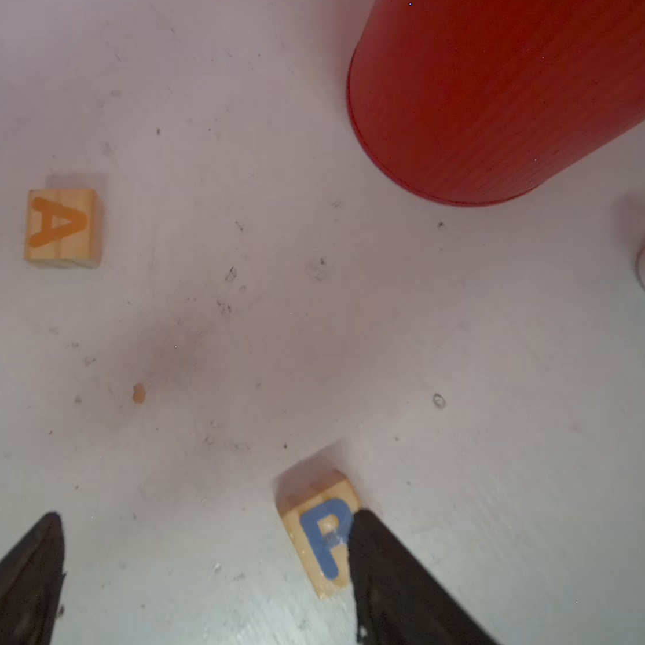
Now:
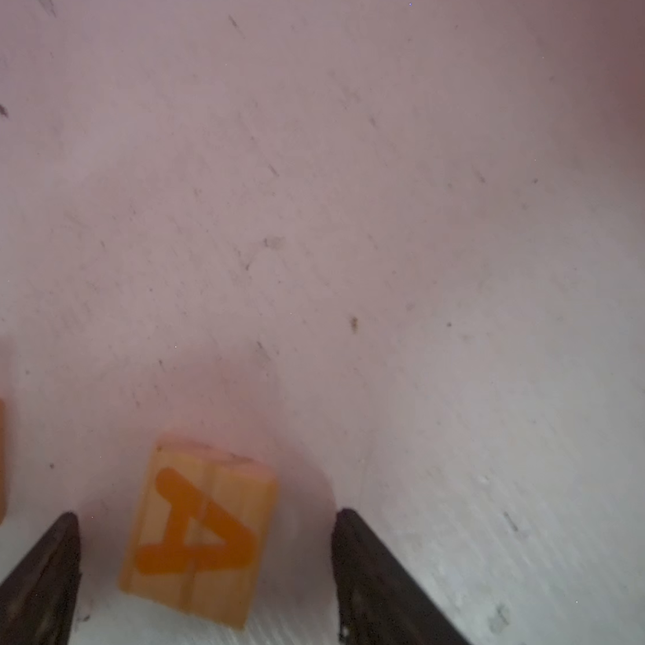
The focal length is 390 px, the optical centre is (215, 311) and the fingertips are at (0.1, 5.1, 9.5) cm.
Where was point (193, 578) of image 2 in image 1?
[59, 242]
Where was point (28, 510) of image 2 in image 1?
out of view
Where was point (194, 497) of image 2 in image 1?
[52, 206]
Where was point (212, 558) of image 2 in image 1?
[65, 231]
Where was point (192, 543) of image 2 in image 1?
[56, 226]
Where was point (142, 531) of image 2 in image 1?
[30, 228]
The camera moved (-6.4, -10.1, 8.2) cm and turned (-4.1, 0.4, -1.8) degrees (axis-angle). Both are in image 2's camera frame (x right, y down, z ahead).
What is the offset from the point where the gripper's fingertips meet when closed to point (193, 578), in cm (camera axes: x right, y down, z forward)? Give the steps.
In image 1: (59, 242)
Lens distortion: small
With the camera's turn undone = (59, 242) rotated by (4.1, -0.4, 1.8) degrees = (56, 208)
Shift in y = 208 - 578 = -370 px
Pixels from centre = 208 - 311 = -103 px
Depth = (focal length × move down - pixels from centre × move ahead) / shift = (390 × (-10.1) - (-103) × 8.2) / (-370) = (-3939 - (-844.6)) / (-370) = -3094.4 / (-370) = 8.4 cm
Right of the camera ≈ -0.5 cm
Down from the camera ≈ 5.4 cm
From the fingertips = (right, down, depth) - fingertips = (-0.5, 5.4, 8.4) - (0.1, 5.1, 9.5) = (-0.6, 0.3, -1.1) cm
Would closing now pinch that exact spot? yes
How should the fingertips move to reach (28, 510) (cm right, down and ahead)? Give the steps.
In image 1: out of view, so can't triangulate
Depth by eye ≈ 10.2 cm
Right of the camera ≈ -4.9 cm
Down from the camera ≈ 4.9 cm
From the fingertips = (right, down, depth) - fingertips = (-4.9, 4.9, 10.2) - (0.1, 5.1, 9.5) = (-5.0, -0.2, 0.7) cm
Would closing now pinch that exact spot? maybe
